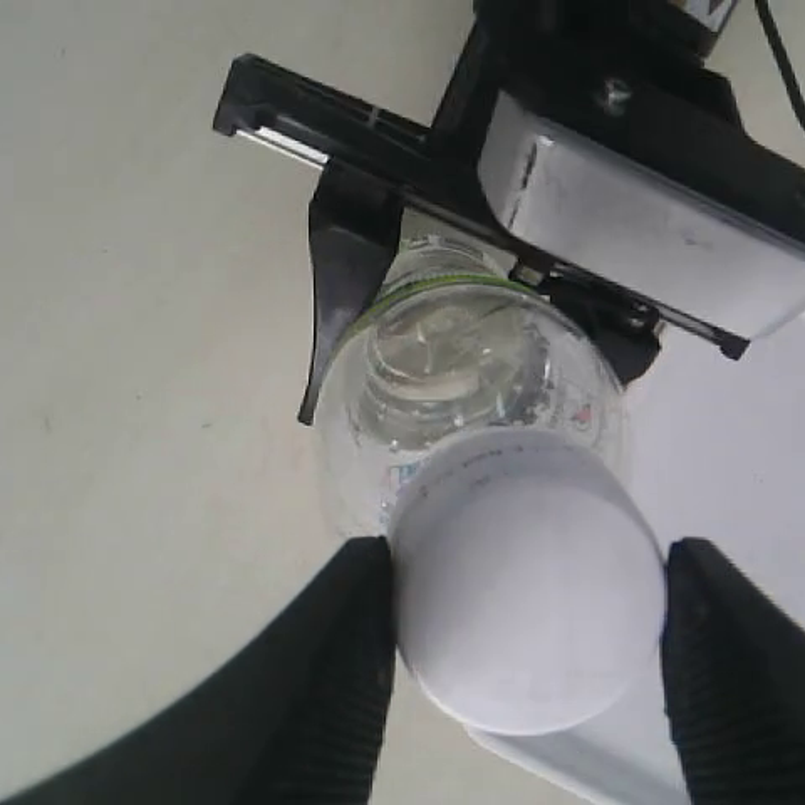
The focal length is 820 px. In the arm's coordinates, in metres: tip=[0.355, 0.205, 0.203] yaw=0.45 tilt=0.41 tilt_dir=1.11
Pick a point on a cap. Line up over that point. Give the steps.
Cap: at (524, 612)
Where the gripper would land: (331, 392)
Gap right in the image ≈ -0.010 m, after correcting for the viewing angle (in raw pixels, the point is right of the landing spot)
Gap up in the image ≈ 0.008 m, after correcting for the viewing angle (in raw pixels, the point is below the landing spot)
Image right, in the arm's axes = (cos(yaw), sin(yaw)) = (cos(0.45), sin(0.45)) = (0.900, 0.435)
Image up, in the arm's axes = (-sin(yaw), cos(yaw)) = (-0.435, 0.900)
Move = gap right × image right + gap up × image up = -0.010 × (0.900, 0.435) + 0.008 × (-0.435, 0.900) = (-0.012, 0.003) m
Target = tip + move = (0.355, 0.205) + (-0.012, 0.003) = (0.343, 0.208) m
Length of the move = √((-0.012)² + 0.003²) = 0.012 m
Already lined up (within 0.02 m)? 0.012 < 0.02, so yes
